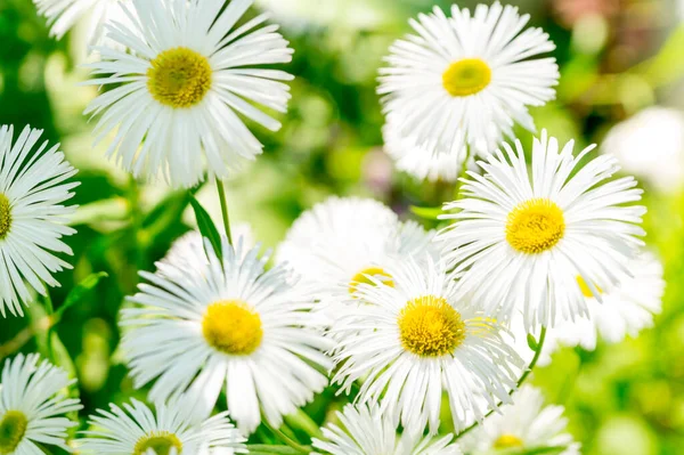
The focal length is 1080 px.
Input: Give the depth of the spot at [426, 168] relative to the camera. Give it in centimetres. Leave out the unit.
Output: 28.3
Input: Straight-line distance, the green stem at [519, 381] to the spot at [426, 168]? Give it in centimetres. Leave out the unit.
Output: 8.1
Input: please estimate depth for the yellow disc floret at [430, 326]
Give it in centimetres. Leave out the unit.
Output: 21.5
